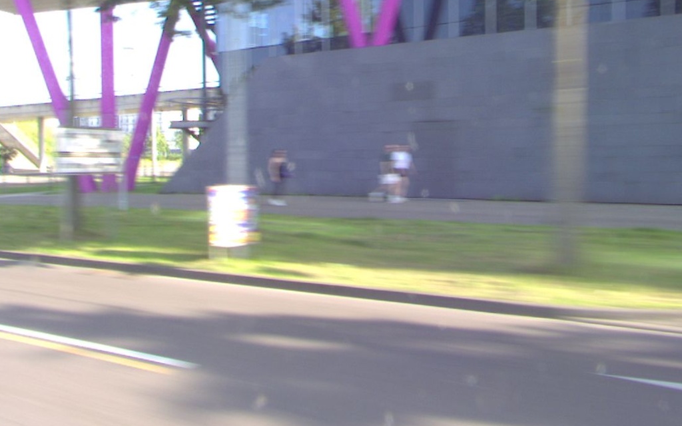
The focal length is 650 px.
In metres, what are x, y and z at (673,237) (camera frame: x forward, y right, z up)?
(11.61, 5.95, -0.42)

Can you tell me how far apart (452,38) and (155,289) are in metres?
16.3

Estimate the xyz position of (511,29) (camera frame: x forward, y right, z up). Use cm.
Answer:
(2103, 560, 580)

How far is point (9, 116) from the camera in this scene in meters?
69.3

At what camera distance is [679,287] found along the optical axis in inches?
299

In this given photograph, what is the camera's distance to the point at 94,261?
34.5 feet

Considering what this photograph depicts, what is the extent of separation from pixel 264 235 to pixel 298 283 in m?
5.05

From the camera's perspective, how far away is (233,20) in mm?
9996

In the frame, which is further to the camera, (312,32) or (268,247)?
(312,32)

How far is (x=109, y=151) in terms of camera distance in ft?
42.1

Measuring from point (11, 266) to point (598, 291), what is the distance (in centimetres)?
882

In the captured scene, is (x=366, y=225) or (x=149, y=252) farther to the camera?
(x=366, y=225)

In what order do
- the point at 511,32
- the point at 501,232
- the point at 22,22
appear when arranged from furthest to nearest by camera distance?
the point at 22,22, the point at 511,32, the point at 501,232

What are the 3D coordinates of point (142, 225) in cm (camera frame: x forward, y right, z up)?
(1582, -473, -29)

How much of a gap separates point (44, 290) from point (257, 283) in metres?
2.70

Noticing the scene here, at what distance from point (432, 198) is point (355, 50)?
556cm

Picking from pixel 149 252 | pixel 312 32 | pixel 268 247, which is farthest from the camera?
pixel 312 32

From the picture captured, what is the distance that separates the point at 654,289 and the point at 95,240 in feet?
32.8

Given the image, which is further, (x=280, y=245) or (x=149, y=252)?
(x=280, y=245)

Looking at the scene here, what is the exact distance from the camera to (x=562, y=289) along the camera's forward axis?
25.2ft

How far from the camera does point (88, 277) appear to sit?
9.53 m

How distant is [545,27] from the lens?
20474mm

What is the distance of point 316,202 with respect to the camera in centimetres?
2106
